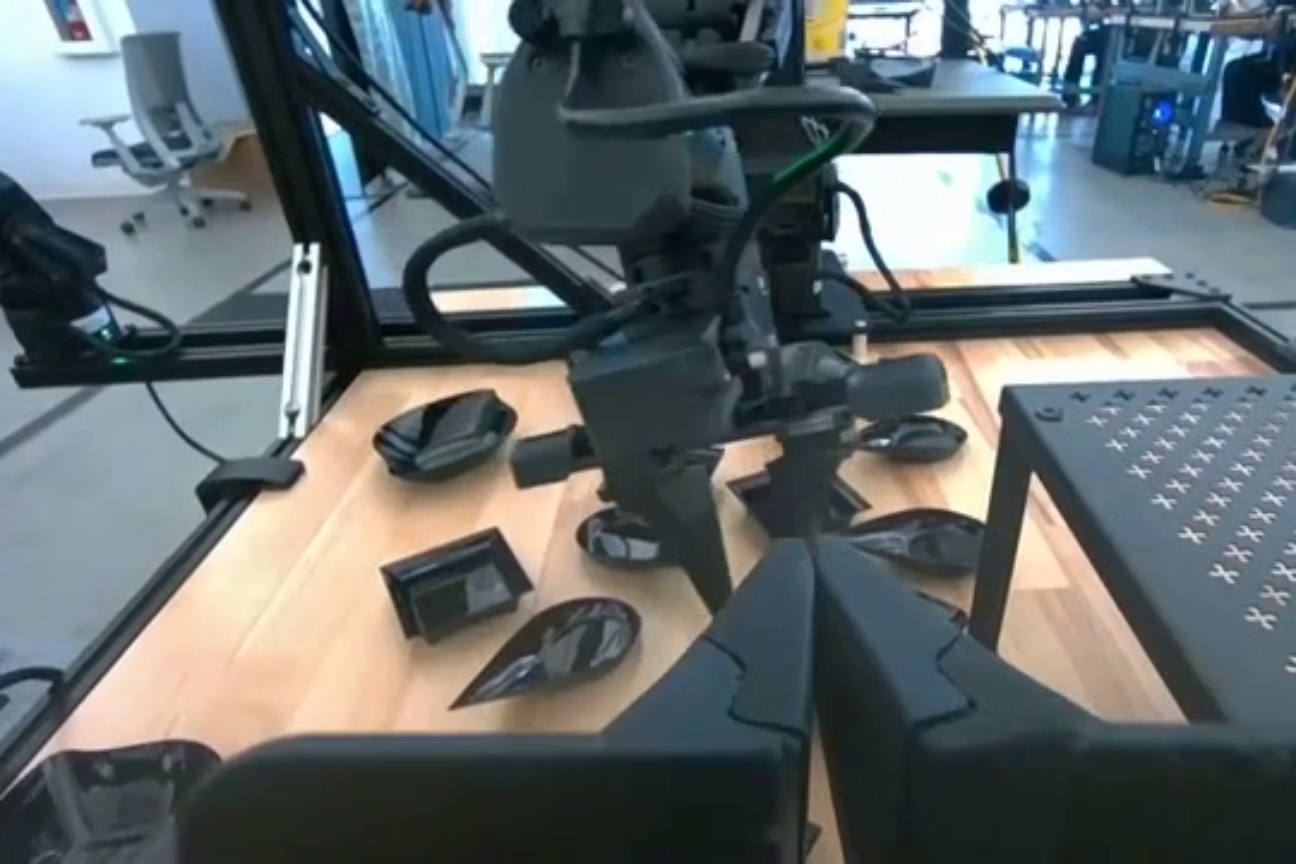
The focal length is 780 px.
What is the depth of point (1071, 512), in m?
0.23
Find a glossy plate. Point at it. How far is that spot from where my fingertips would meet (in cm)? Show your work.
Where the fingertips would meet: pixel (813, 573), depth ≈ 10.9 cm
Glossy plate: pixel (577, 639), depth ≈ 35.8 cm
Forward = object depth - fingertip depth = 35.8 - 10.9 = 24.9 cm
Right of the fingertips ≈ -8.4 cm
Down from the fingertips ≈ 7.3 cm
Total distance = √(forward² + right² + down²) = √(24.9² + (-8.4)² + 7.3²) = 27.3 cm
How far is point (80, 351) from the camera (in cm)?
63.5
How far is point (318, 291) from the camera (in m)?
0.58
